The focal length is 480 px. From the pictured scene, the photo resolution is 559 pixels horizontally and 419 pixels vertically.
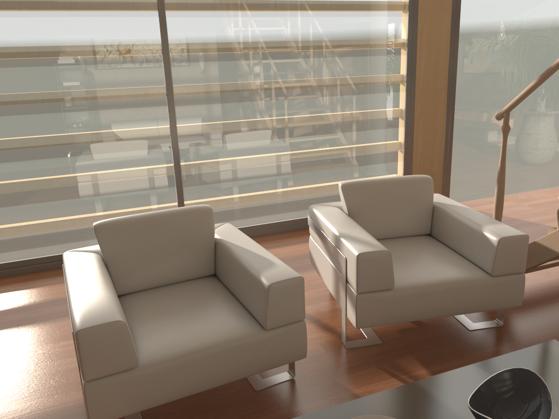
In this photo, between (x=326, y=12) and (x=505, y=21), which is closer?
(x=326, y=12)

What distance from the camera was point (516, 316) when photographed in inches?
108

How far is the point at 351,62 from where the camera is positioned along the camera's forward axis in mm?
4144

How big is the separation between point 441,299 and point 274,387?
2.94ft

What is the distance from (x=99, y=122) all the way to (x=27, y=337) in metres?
1.61

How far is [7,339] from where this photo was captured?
2.71 metres

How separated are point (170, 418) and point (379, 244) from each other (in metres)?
1.20

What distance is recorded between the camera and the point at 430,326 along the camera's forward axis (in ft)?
8.74

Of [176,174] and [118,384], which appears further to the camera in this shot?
[176,174]

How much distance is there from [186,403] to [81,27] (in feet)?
8.69

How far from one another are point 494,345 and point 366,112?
8.02ft

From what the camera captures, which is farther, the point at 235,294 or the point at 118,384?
the point at 235,294

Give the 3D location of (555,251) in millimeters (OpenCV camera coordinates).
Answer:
(1433, 216, 2509)

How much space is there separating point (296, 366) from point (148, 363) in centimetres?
83

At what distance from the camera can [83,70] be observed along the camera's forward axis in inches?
136

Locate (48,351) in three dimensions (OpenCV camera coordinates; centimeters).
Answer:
(-123, 76, 257)

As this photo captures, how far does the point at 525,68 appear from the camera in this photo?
4847 millimetres

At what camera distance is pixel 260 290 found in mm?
1973

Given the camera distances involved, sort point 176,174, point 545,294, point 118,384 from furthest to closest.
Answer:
point 176,174, point 545,294, point 118,384

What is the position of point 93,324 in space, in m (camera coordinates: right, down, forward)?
(-0.64, 0.39, 1.66)

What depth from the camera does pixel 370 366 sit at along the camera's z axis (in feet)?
7.65

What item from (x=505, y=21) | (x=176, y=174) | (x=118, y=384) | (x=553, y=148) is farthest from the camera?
(x=553, y=148)

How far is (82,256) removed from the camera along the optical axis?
229 cm
